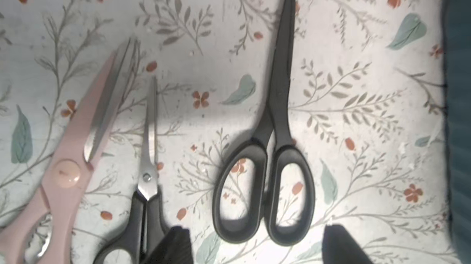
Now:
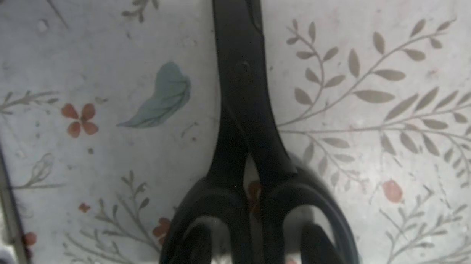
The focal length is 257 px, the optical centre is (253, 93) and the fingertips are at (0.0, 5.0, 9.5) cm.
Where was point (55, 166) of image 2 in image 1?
[182, 123]
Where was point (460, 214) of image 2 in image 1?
[383, 158]
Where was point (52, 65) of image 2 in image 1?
[191, 72]
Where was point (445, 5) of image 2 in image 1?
[367, 56]
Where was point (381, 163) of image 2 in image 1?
[344, 128]
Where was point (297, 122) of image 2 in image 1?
[304, 105]
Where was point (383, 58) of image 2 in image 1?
[342, 77]
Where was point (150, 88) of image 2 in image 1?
[237, 85]
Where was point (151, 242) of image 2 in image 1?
[226, 170]
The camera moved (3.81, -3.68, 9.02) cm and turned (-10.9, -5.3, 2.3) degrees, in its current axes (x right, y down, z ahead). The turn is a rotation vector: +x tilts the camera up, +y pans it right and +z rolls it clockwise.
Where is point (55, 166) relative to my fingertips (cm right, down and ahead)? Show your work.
In image 1: (182, 123)
Lens distortion: small
Corrected for the turn = (182, 123) rotated by (10.9, 5.3, -2.3) degrees = (208, 76)
Shift in x = 208 − 55 = 153 px
Pixels from centre = 208 − 253 = -45 px
Depth = (focal length × move right − pixels from centre × move ahead) / shift = (257 × 3.81 − (-45) × 9.02) / 153 = (979.17 − (-405.9)) / 153 = 1385.07 / 153 = 9.1 cm
Right of the camera ≈ -7.1 cm
Down from the camera ≈ 2.4 cm
From the fingertips = (right, down, depth) − fingertips = (-7.1, 2.4, 9.1) − (0.0, 5.0, 9.5) = (-7.1, -2.6, -0.4) cm
Between the fingers? no
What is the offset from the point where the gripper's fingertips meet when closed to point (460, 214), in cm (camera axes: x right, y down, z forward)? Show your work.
In image 1: (383, 158)
Lens distortion: small
Corrected for the turn = (383, 158) rotated by (10.9, 5.3, -2.3) degrees = (412, 104)
Shift in y = 104 − 214 = -110 px
Pixels from centre = 104 − 93 = 11 px
Depth = (focal length × move down − pixels from centre × move ahead) / shift = (257 × (-3.68) − 11 × 9.02) / (-110) = (-945.76 − 99.22) / (-110) = -1044.98 / (-110) = 9.5 cm
Right of the camera ≈ 7.7 cm
Down from the camera ≈ 4.3 cm
From the fingertips = (right, down, depth) − fingertips = (7.7, 4.3, 9.5) − (0.0, 5.0, 9.5) = (7.7, -0.7, 0.0) cm
Between the fingers? no
